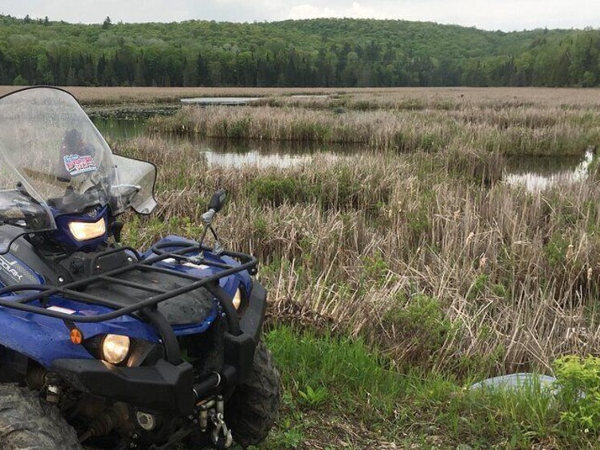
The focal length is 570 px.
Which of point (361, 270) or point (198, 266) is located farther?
point (361, 270)

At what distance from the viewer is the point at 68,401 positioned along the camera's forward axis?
7.54 ft

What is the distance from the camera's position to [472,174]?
1221 cm

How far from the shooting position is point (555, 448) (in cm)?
295

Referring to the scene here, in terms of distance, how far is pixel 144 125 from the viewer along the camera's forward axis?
23.7 m

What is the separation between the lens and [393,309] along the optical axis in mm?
4231

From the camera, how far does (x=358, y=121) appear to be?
19209mm

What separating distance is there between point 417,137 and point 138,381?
14.4 meters

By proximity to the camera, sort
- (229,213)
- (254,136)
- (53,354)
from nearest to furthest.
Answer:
1. (53,354)
2. (229,213)
3. (254,136)

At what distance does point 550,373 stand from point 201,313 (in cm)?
272

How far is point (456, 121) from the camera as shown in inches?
757

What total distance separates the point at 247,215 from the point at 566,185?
487 centimetres

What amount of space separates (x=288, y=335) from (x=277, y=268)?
150cm

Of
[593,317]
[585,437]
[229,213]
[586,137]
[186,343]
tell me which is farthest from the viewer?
[586,137]

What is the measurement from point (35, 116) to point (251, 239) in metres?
3.57

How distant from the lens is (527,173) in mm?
13328

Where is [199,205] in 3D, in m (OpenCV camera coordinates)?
(-1.34, -0.27, 7.63)

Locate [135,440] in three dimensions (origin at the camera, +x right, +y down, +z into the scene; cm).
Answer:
(-65, 85, 225)

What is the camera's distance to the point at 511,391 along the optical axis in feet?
10.8

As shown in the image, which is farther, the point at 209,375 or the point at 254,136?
the point at 254,136

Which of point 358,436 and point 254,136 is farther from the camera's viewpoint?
point 254,136

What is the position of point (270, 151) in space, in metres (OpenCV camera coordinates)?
(-0.88, -2.19, 17.16)

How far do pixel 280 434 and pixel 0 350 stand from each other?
1450 millimetres
